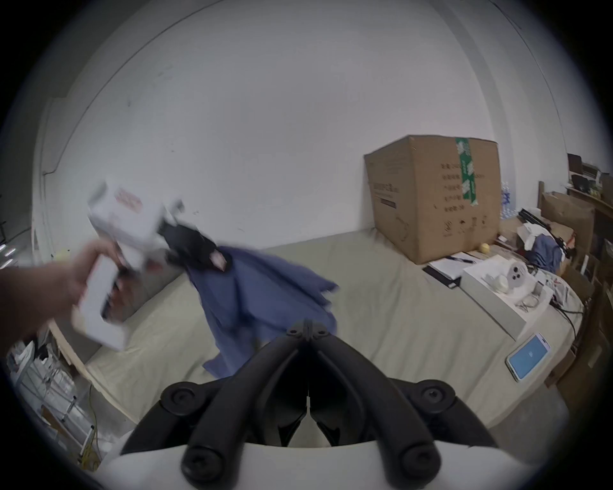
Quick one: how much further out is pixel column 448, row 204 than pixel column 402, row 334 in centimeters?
My estimate is 17.8 cm.
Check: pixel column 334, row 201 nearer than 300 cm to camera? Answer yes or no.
Yes.
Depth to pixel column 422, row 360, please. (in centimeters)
Roughly 28.0 cm from the viewpoint.
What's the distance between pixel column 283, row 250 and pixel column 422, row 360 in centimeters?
Somewhere around 96.4 cm.
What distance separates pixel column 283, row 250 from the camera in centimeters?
Somewhere near 113.6 cm.
